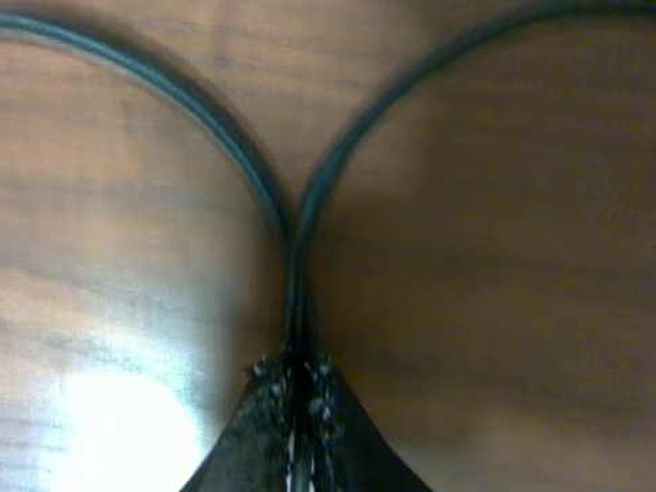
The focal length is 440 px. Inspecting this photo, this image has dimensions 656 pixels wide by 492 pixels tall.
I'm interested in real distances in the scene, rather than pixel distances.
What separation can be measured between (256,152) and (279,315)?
3.7 cm

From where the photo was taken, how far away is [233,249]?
0.099m

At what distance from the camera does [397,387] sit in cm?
10.2

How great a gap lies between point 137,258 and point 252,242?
26 mm

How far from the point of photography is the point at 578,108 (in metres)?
0.103

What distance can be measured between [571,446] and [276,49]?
113 millimetres

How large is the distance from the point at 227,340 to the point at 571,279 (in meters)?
0.079

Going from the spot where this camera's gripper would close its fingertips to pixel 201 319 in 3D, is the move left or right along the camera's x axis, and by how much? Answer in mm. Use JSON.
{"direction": "left", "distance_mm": 20}

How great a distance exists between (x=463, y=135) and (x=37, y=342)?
10.8 centimetres

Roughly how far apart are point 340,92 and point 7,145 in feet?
0.252

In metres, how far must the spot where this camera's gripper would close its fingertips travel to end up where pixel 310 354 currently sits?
0.012

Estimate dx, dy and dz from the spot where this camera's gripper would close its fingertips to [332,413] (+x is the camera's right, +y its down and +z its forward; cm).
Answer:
(1.0, -0.6, -1.9)

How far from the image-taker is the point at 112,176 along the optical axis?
9.6 cm

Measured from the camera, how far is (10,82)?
0.094m

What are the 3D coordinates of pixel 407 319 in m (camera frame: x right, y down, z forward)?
(0.018, 0.016, 0.102)

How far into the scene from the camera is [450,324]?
103 mm

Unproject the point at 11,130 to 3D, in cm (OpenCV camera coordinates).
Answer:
(-7.2, -2.6, 9.4)

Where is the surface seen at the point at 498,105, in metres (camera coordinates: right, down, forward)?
(0.037, -0.031, 0.101)

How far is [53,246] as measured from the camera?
0.314 ft

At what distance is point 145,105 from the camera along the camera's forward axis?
0.096 metres

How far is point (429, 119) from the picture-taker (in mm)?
101
